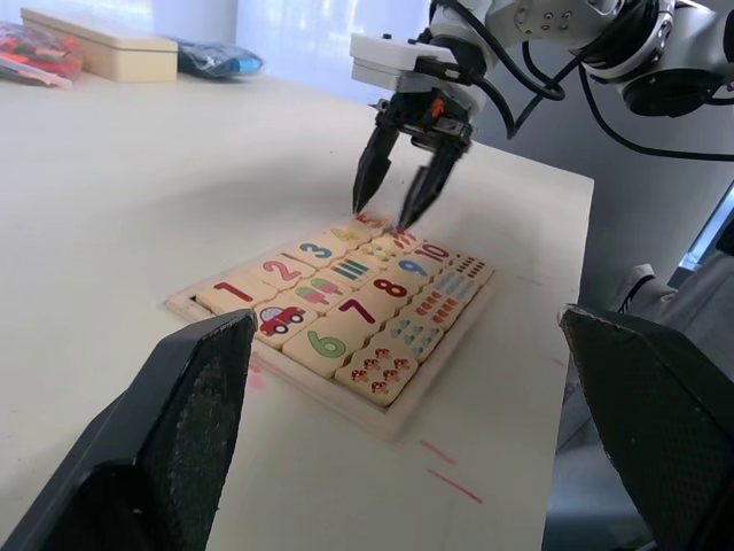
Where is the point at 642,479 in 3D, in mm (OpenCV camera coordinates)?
(46, 34, 74)

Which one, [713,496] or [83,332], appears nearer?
[713,496]

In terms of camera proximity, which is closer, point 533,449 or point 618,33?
point 533,449

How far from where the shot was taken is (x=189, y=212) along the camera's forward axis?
305mm

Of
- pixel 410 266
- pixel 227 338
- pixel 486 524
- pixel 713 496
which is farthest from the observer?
pixel 410 266

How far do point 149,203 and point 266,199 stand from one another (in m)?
0.088

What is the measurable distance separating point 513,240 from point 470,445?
259 millimetres

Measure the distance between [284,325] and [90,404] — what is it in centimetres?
8.7

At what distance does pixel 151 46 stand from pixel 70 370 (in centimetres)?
59.2

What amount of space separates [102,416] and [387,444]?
0.127m

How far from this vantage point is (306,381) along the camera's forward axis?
7.59 inches

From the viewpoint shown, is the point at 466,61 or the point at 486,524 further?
the point at 466,61

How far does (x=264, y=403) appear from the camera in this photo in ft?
0.583

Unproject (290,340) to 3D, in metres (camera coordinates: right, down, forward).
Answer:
(-0.035, 0.031, 0.211)

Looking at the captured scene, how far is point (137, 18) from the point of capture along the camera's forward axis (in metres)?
0.865

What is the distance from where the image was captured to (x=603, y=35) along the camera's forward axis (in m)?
0.327

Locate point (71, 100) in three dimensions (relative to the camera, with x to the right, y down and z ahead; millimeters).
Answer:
(-313, -185, 478)

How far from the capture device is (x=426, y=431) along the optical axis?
186mm

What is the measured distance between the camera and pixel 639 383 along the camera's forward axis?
0.075 meters

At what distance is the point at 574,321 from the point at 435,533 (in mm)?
93

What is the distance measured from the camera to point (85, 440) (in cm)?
5.9

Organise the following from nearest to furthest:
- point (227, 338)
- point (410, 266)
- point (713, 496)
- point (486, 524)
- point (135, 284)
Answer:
point (713, 496) → point (227, 338) → point (486, 524) → point (135, 284) → point (410, 266)

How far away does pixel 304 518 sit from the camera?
0.463 feet
